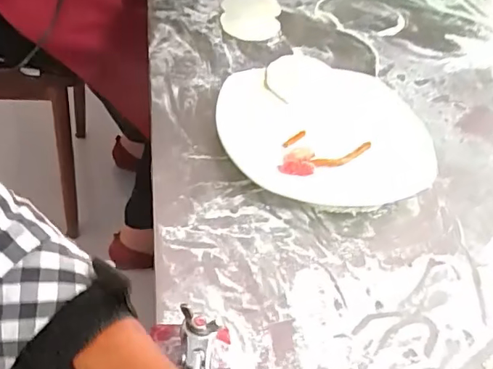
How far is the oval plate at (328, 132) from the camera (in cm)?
46.6
